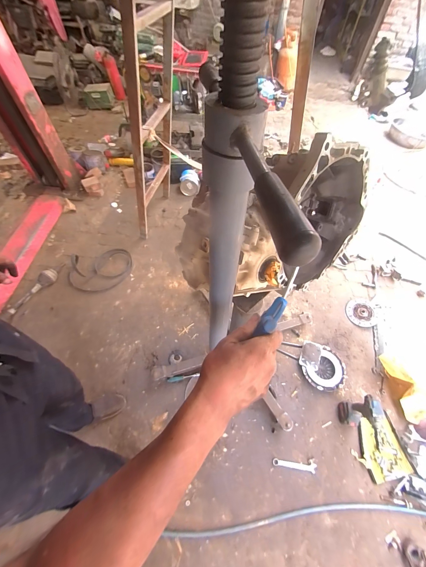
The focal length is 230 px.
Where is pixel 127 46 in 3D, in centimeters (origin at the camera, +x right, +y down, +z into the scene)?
(-34.4, -96.9, 103.6)

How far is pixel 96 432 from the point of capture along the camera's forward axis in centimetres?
107.0

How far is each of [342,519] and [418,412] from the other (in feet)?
1.939

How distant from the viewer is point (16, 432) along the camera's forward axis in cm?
48.4

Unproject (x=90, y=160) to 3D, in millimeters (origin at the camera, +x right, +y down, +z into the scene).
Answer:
(-1031, -1028, 2092)

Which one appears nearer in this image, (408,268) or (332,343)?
(332,343)

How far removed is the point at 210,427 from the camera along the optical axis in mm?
252

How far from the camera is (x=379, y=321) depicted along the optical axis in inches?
51.09

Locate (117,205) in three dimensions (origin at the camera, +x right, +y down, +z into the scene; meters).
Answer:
(-0.792, -0.634, 2.028)

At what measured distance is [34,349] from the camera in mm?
627

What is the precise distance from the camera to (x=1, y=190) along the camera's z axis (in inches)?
79.74

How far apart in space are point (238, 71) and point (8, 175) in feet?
8.973

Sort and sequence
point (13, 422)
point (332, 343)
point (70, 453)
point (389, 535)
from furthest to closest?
point (332, 343), point (389, 535), point (70, 453), point (13, 422)

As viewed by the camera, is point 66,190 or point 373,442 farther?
point 66,190

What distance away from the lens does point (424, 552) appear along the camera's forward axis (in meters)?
0.709

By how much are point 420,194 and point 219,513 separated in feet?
9.128

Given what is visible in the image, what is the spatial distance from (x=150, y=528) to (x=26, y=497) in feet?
1.486

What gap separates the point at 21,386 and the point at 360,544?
4.060 ft

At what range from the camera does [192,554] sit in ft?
2.777

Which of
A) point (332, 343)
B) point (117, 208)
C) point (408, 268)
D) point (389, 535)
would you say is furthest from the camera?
point (117, 208)

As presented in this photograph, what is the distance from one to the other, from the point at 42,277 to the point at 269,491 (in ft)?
5.587

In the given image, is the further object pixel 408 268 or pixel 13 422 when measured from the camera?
pixel 408 268

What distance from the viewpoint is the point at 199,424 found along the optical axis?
0.248 meters
